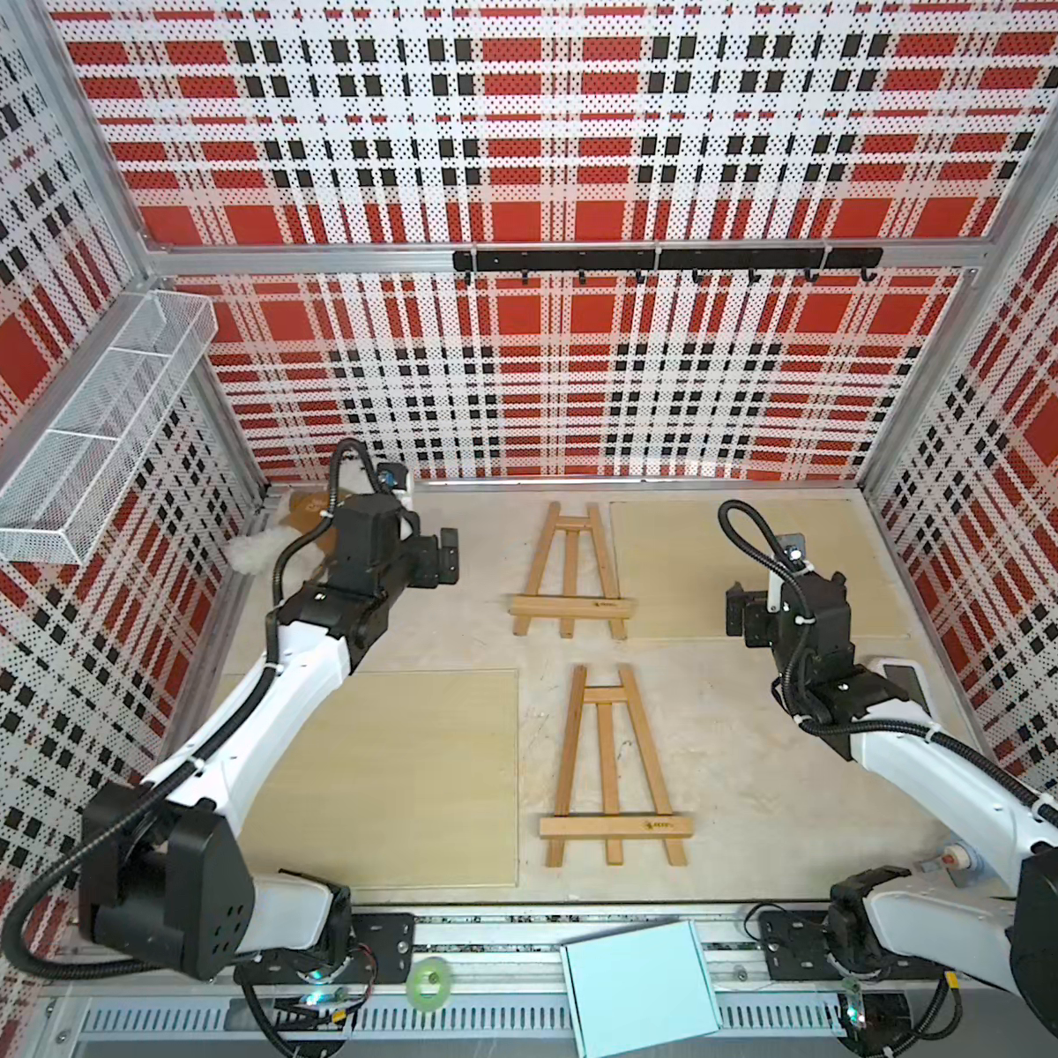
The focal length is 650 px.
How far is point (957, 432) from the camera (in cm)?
102.9
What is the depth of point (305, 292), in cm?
97.0
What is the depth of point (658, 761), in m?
0.890
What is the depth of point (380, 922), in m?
0.764
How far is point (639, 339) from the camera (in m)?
1.056
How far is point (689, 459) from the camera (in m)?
1.270
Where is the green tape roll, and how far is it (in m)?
(436, 965), 0.741 m
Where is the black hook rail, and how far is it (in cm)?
(696, 259), 90.1 cm
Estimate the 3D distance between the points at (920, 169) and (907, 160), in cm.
2.3
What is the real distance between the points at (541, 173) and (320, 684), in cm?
70.0
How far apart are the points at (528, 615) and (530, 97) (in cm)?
70.6
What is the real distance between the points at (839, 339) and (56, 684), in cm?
120.4
